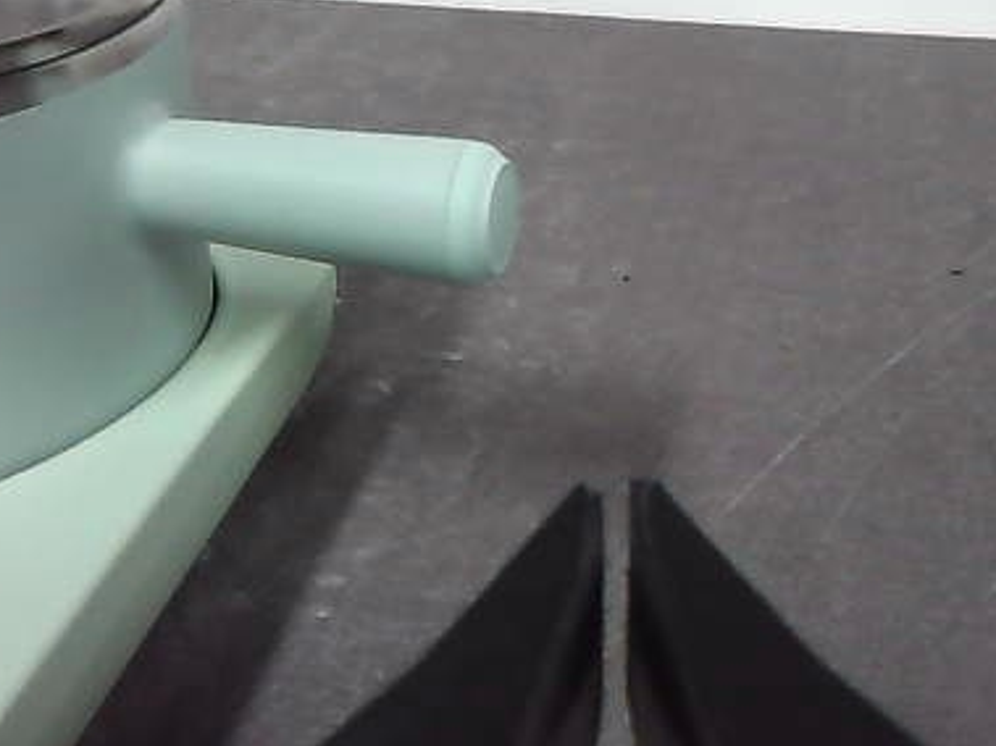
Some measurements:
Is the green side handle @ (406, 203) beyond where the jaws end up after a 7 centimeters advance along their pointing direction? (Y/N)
Y

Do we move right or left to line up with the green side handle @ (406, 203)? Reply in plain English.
To reach the green side handle @ (406, 203), the hand has to go left.

